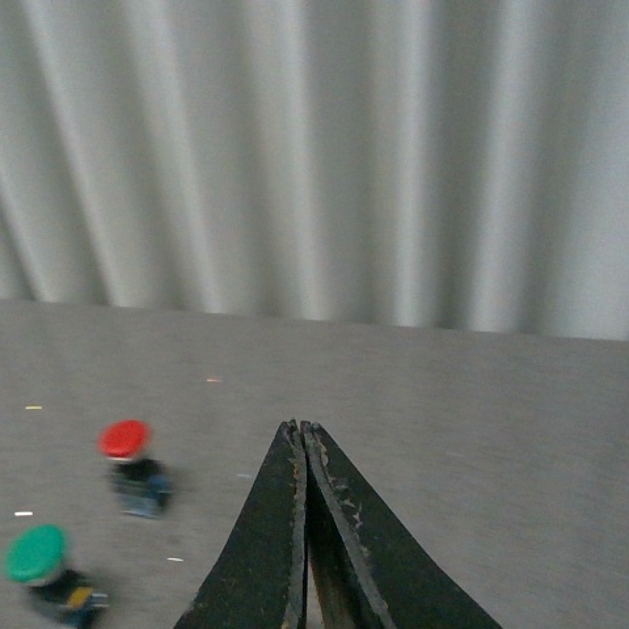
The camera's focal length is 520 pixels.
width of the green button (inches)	1.6
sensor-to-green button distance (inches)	12.6
